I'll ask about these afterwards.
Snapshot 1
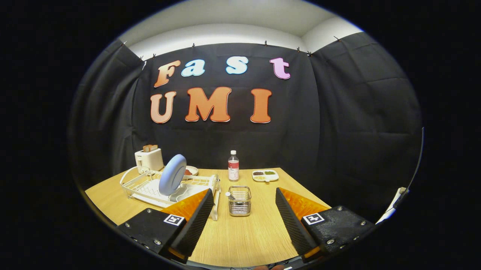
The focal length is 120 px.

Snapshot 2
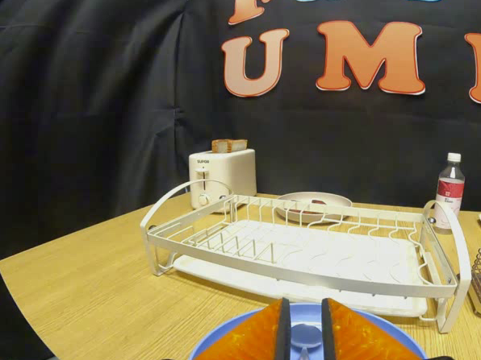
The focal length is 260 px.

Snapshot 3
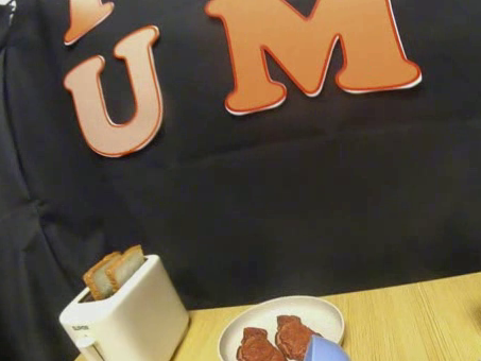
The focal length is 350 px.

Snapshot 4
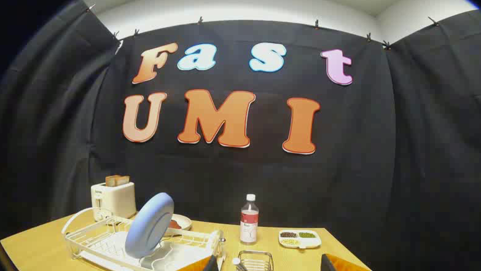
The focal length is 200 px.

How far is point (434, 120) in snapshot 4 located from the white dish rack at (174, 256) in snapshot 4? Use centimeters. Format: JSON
{"result_cm": 116.6}

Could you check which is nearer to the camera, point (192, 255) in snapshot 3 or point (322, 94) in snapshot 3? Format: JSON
{"result": "point (322, 94) in snapshot 3"}

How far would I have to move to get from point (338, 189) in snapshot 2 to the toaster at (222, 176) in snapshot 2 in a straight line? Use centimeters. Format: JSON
{"result_cm": 41.2}

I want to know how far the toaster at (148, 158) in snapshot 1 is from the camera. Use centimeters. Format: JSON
{"result_cm": 56.6}

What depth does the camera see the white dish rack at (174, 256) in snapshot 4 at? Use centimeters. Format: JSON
{"result_cm": 42.0}

